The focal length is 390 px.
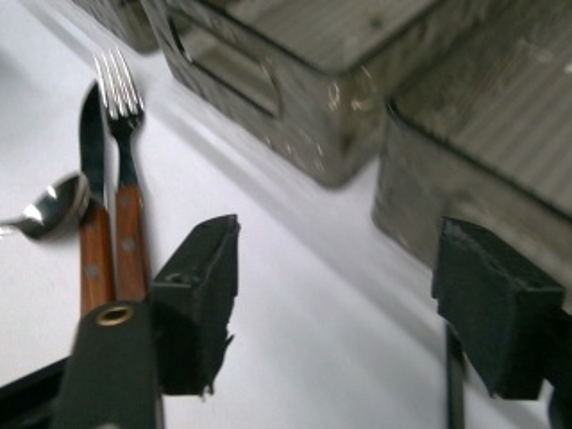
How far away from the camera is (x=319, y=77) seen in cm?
14.5

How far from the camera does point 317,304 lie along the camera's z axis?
174 mm

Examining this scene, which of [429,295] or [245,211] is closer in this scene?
[429,295]

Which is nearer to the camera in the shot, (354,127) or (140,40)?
(354,127)

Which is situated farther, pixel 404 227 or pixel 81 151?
pixel 81 151

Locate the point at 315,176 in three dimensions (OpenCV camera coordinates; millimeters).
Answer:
(15, -20, 202)

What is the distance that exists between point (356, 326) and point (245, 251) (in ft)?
0.21

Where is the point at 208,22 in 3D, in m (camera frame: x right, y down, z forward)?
(-0.035, -0.088, 0.178)

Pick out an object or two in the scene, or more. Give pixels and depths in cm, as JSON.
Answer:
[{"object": "wooden handles", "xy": [127, 245], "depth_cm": 18.9}]

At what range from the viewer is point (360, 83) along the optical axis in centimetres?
15.0

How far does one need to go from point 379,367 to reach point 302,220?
0.08 metres

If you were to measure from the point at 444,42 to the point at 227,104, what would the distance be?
0.12m

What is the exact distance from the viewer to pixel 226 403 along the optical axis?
15.8cm

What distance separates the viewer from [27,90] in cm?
27.6

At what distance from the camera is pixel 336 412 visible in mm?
152

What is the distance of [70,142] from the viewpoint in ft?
0.80

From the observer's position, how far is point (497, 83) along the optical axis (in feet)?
0.75

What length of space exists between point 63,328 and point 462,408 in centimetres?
17.6
